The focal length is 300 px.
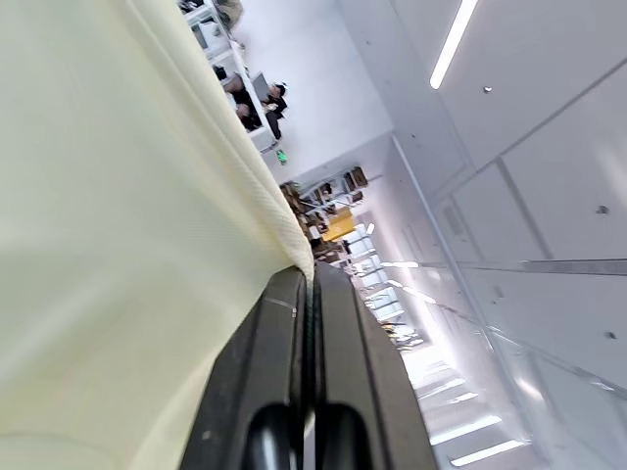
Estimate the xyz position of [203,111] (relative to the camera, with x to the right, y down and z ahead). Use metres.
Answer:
(-0.029, -0.037, 0.078)

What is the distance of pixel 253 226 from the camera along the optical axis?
88 mm

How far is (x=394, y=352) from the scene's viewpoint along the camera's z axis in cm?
6.3

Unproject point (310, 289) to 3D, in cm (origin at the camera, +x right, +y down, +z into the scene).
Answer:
(-0.1, 1.0, 7.8)

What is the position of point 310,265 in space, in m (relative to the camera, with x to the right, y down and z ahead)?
(-0.001, 0.004, 0.082)

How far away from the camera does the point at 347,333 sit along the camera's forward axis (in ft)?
0.211

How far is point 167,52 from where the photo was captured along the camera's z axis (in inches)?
2.91

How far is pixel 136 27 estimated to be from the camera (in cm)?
7.5

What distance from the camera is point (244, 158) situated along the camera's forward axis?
0.080 meters

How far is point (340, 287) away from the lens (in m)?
0.075

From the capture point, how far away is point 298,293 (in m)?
0.075

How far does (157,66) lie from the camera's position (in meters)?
0.077
